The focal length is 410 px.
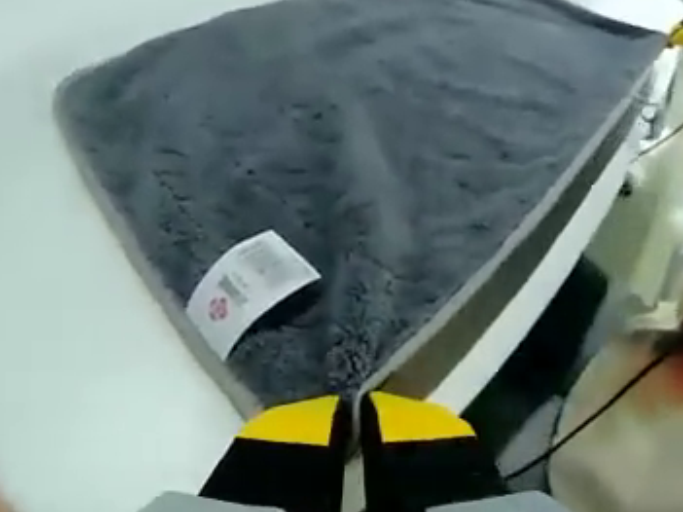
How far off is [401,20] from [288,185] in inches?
8.88

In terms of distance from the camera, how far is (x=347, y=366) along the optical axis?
134 mm

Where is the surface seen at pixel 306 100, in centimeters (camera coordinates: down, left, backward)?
(-8.9, 2.1, -22.6)

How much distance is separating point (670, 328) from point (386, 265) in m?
0.377

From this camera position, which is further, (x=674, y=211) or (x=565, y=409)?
(x=674, y=211)

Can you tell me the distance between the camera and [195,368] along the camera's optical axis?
15.5 centimetres

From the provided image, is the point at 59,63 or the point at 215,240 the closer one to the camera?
the point at 215,240

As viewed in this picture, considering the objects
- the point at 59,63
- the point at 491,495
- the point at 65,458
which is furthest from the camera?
the point at 59,63

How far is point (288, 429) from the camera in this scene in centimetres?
9.4

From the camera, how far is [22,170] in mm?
204

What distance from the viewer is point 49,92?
0.253 metres

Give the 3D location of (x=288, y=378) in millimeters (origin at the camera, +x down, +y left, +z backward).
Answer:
(41, 18, -134)

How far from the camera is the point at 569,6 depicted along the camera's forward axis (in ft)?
1.316

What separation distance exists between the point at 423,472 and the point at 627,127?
350mm

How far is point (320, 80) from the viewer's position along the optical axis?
241mm

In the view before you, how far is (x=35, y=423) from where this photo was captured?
128 mm

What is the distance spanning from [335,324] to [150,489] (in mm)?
96

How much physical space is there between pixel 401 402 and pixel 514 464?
33.7 centimetres

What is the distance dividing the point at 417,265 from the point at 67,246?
171 mm

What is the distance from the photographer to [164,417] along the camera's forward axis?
0.141m

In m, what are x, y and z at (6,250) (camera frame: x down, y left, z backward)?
(0.002, 0.183, -0.172)

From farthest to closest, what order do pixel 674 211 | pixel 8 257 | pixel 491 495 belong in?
pixel 674 211
pixel 8 257
pixel 491 495

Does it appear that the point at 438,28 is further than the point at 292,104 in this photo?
Yes
